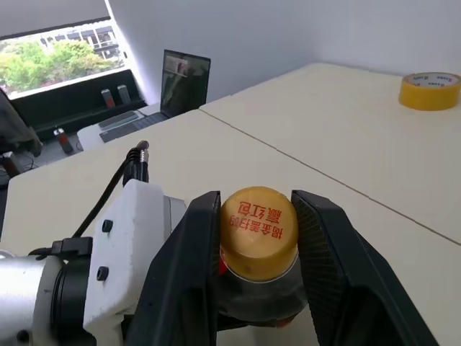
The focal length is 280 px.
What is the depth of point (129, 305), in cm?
10.0
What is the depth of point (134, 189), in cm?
11.9
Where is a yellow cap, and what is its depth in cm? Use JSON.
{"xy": [258, 216], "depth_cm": 8.7}
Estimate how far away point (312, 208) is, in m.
0.081
